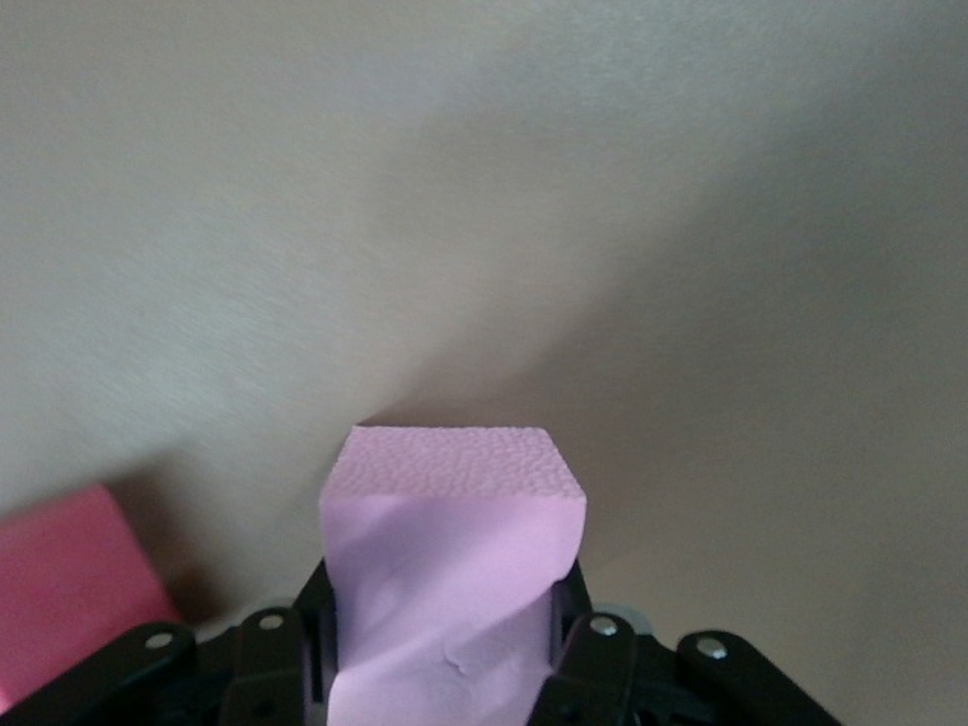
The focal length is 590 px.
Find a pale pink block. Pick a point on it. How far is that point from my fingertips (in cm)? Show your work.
Where the fingertips would meet: pixel (452, 591), depth ≈ 16.4 cm
Pale pink block: pixel (451, 525), depth ≈ 13.2 cm
Forward = object depth − fingertip depth = 13.2 − 16.4 = -3.2 cm
Right of the fingertips ≈ 0.2 cm
Down from the fingertips ≈ -2.7 cm
Straight-line distance = √(forward² + right² + down²) = √((-3.2)² + 0.2² + (-2.7)²) = 4.2 cm
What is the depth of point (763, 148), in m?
0.172
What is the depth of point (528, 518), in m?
0.134
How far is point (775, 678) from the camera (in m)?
0.099
